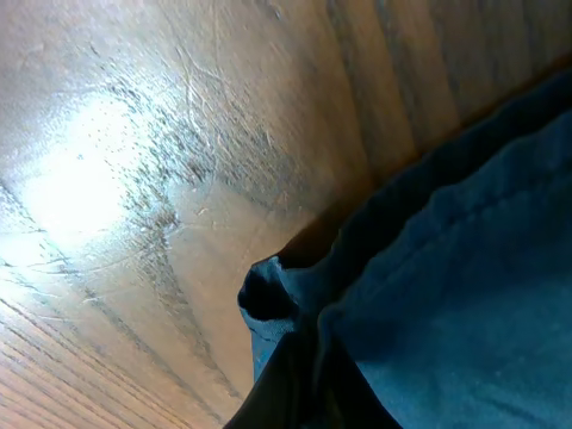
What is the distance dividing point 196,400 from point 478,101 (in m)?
0.12

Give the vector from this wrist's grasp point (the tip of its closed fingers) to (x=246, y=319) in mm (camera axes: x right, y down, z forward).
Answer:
(-15, -6, 6)

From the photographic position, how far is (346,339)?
9.5 cm

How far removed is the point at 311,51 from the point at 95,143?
4.6 cm

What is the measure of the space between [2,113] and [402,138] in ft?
0.25

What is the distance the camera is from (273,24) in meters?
0.07

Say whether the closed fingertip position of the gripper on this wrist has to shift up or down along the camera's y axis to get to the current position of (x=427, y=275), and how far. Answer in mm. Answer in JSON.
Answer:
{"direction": "up", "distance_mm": 20}

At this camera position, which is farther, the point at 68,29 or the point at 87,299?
the point at 87,299

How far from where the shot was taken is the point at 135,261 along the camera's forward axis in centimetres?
9.7

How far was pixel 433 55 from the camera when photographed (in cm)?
6.6

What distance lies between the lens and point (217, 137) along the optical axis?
77 mm

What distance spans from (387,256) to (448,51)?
43 millimetres

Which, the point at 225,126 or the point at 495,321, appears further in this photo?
the point at 495,321

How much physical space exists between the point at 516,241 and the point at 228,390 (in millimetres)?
98

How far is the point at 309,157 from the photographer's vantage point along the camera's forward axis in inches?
3.10

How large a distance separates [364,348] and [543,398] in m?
0.07

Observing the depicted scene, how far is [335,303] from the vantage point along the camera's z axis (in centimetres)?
9.0

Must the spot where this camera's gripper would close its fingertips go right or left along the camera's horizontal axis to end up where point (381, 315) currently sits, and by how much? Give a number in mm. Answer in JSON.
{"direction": "right", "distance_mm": 18}

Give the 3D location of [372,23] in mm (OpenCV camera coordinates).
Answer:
(15, -32, 64)

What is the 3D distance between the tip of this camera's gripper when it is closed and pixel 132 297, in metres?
0.05

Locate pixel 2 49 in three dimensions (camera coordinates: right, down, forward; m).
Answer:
(-0.048, -0.028, 0.069)

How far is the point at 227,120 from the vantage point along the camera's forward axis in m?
0.07

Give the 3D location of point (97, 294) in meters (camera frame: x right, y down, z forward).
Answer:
(-0.049, 0.021, 0.104)

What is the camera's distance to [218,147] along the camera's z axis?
7.8cm
